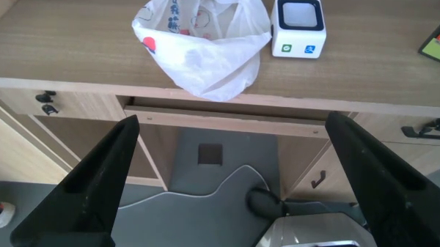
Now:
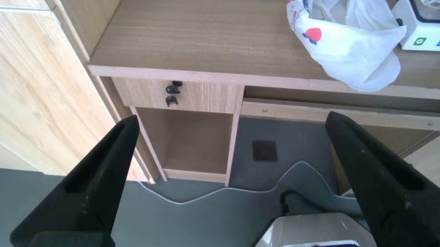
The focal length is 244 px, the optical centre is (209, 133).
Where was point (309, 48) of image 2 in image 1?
[153, 57]
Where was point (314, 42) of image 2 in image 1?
[153, 51]
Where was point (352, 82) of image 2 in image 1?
[192, 91]
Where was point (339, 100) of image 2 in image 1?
[222, 107]
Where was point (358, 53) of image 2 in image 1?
[193, 63]
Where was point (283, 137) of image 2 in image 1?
[231, 141]
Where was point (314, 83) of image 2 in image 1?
[173, 91]
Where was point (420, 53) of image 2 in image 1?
[291, 60]
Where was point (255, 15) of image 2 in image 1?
hidden
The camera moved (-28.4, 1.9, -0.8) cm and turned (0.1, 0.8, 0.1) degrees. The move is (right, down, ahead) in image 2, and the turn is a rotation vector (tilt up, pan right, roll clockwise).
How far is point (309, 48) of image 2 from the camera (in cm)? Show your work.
Same point in image 1: (153, 57)
Lens distortion: small
Without the rotation = (153, 57) rotated by (-0.1, -0.8, -0.1) degrees = (149, 57)
Shift in x = 149 − 309 = -160 px
Pixels from centre = 149 − 209 = -60 px
Depth = (focal length × move right − pixels from centre × move ahead) / shift = (244 × (-28.4) − (-60) × (-0.8)) / (-160) = (-6929.6 − 48) / (-160) = -6977.6 / (-160) = 43.6 cm
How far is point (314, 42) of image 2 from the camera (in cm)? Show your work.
Same point in image 1: (153, 51)
Lens distortion: small
Without the rotation = (153, 51) rotated by (-0.1, -0.8, -0.1) degrees = (149, 51)
Shift in x = 149 − 314 = -165 px
Pixels from centre = 149 − 209 = -60 px
Depth = (focal length × move right − pixels from centre × move ahead) / shift = (244 × (-28.4) − (-60) × (-0.8)) / (-165) = (-6929.6 − 48) / (-165) = -6977.6 / (-165) = 42.3 cm
